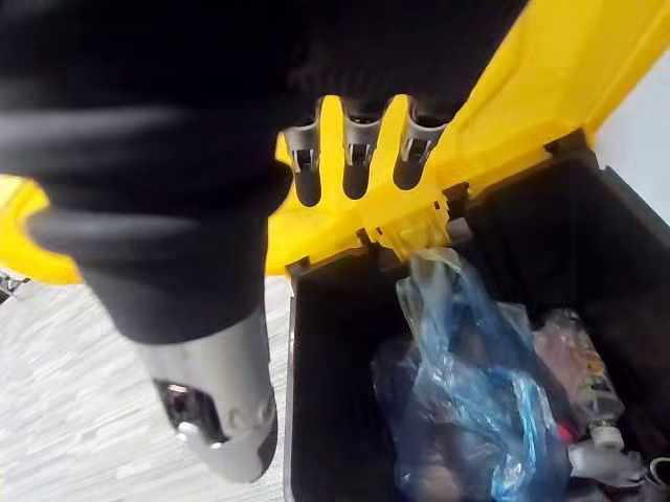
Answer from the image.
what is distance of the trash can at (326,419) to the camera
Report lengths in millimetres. 365 mm
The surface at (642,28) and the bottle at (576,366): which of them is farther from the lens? The bottle at (576,366)
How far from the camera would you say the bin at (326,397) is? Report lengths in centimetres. 38 cm
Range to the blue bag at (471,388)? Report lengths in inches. 10 in
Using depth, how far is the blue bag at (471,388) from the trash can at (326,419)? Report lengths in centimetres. 18 cm
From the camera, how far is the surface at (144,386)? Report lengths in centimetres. 113 cm
